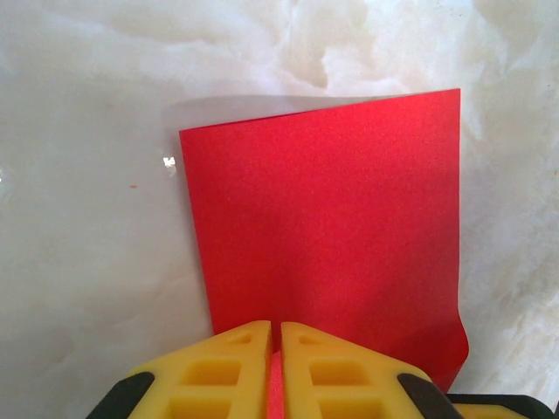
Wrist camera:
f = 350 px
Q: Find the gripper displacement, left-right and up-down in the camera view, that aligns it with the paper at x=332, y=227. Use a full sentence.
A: The in-plane displacement between the gripper axis and the paper at x=332, y=227 amounts to 1.5 cm right and 2.6 cm up.
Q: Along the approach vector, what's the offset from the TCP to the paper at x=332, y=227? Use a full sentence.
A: Ignoring sideways offset, the paper at x=332, y=227 is ahead of the fingertips along the gripper's pointing direction by 1.6 cm.
